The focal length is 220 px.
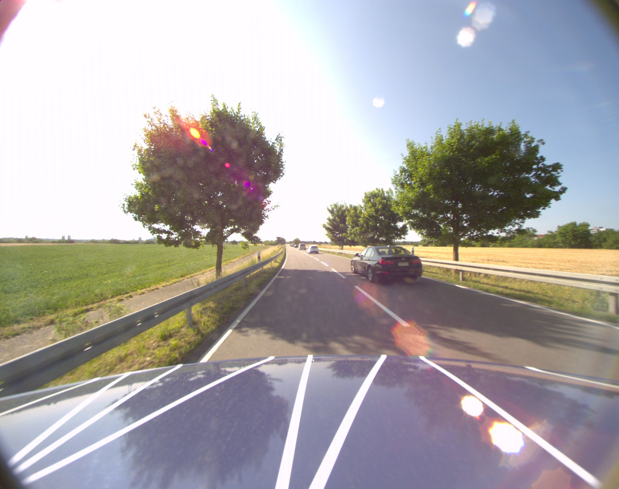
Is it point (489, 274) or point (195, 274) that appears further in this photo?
point (195, 274)

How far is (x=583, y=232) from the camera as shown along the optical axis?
259 feet

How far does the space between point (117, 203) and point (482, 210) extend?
1821 centimetres

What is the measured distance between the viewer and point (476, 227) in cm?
1078

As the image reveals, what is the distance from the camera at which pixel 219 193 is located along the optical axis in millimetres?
9396

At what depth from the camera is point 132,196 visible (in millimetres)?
12730

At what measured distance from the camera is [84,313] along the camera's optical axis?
32.1 ft

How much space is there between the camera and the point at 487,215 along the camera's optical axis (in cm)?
1059

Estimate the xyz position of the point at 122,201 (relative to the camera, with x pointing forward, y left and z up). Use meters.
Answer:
(11.53, 9.99, 2.42)

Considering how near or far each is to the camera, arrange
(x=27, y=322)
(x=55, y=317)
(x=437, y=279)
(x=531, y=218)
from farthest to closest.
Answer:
(x=531, y=218), (x=55, y=317), (x=27, y=322), (x=437, y=279)

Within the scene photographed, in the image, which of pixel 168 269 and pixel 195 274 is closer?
pixel 195 274

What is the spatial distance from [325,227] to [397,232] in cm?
1628

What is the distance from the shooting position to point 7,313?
8.99m

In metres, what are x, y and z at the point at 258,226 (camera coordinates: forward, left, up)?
(14.76, 3.51, 1.39)

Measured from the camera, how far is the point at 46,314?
955cm

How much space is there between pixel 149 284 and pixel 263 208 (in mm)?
10118

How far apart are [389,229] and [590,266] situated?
23.2 metres

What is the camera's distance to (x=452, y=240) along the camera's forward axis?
1134 centimetres

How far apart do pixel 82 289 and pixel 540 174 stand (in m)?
26.5

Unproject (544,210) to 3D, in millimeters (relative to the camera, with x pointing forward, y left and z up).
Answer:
(10861, -11679, 1821)

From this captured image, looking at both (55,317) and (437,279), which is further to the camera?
(55,317)

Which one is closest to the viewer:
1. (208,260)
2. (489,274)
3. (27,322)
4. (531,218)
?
(489,274)

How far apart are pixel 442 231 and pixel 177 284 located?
18.3m
